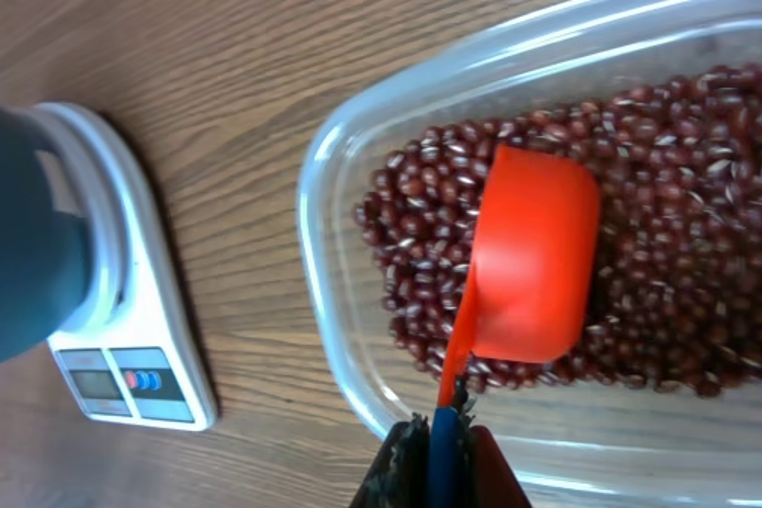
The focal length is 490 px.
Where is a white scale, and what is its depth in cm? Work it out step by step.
Position in the image: (121, 345)
Edges: (51, 104), (147, 425)
Size in pixels = √((147 − 51)² + (425 − 104)²) = 335 px
Physical size ≈ 21.6 cm
Depth = focal length × physical size ÷ size in pixels = 490 × 21.6 ÷ 335 = 31.6 cm
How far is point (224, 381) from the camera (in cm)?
31.4
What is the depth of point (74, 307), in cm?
28.5
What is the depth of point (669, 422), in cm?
18.8
